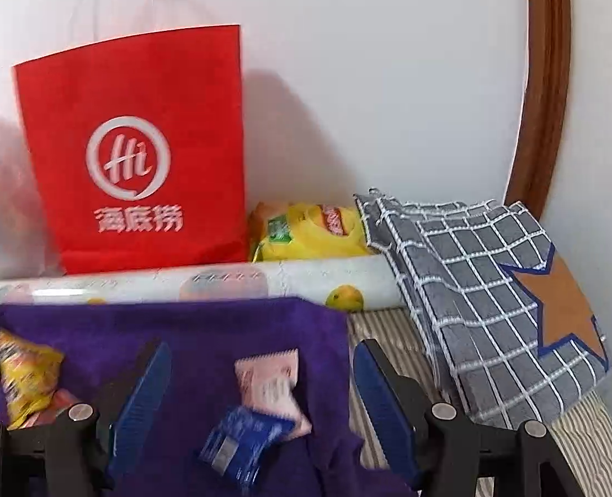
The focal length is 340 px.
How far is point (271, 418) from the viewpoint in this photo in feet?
0.702

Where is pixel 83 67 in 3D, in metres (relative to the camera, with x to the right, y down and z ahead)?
(-0.188, -0.163, 0.220)

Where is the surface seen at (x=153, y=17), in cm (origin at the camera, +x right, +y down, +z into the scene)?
(-17.0, -27.9, 30.7)

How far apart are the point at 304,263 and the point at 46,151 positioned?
0.291 m

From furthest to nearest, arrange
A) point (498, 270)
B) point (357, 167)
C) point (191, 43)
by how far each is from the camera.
point (357, 167)
point (498, 270)
point (191, 43)

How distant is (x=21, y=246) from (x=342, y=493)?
0.410m

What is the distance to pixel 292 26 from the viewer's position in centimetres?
34.9

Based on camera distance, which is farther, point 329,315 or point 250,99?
point 250,99

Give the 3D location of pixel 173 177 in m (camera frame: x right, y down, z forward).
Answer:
(-0.123, -0.067, 0.296)

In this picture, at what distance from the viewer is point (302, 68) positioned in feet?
1.249

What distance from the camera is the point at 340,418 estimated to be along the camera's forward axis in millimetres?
209

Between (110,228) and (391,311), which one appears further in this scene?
(391,311)

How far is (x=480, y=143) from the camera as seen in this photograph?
1.559 feet

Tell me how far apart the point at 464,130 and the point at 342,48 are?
22.4 centimetres

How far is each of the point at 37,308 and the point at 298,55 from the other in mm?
413

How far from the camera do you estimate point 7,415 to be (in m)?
0.180

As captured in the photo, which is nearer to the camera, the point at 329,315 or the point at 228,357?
the point at 228,357

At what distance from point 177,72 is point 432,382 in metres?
0.352

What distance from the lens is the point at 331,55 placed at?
37.8cm

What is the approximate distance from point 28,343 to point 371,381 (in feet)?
0.916

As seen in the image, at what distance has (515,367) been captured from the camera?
10.23 inches

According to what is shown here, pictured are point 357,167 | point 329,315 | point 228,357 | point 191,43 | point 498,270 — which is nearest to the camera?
point 191,43

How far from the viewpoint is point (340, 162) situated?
454 millimetres
